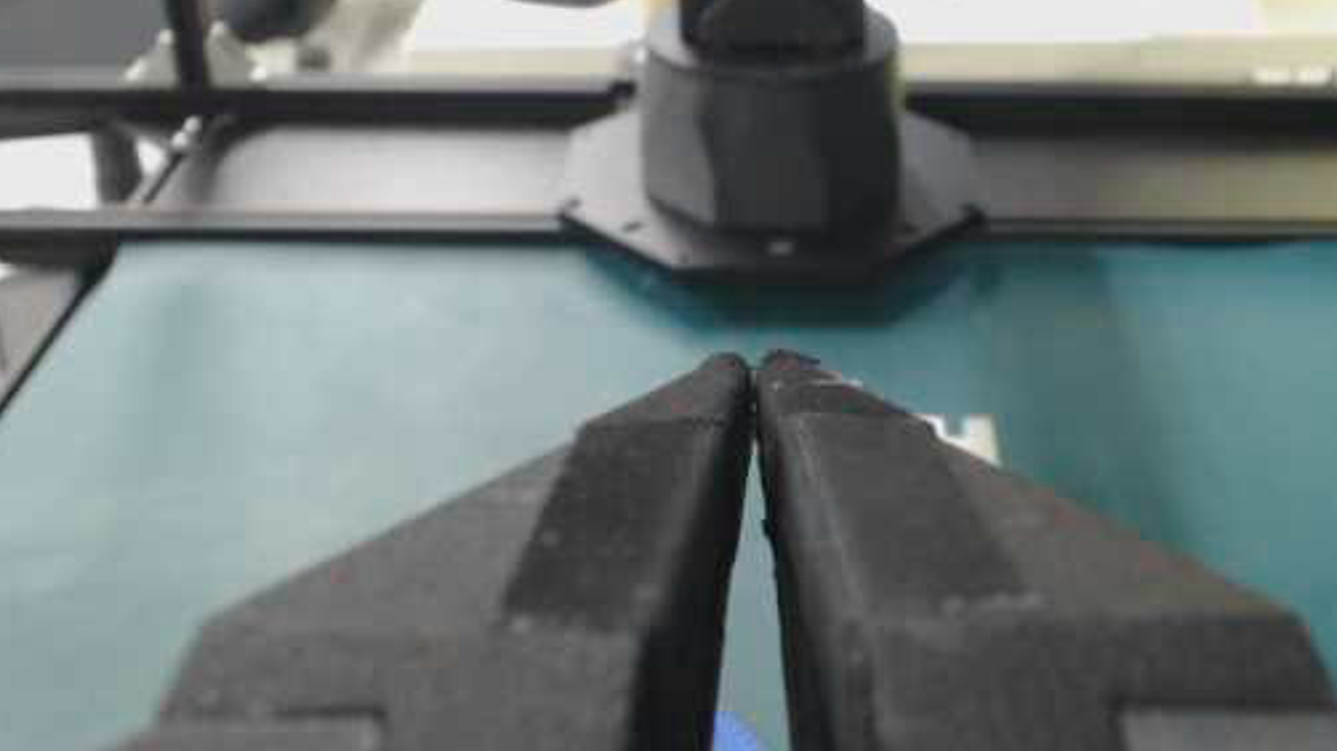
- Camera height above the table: 14.4 inches
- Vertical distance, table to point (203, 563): 0.0 inches
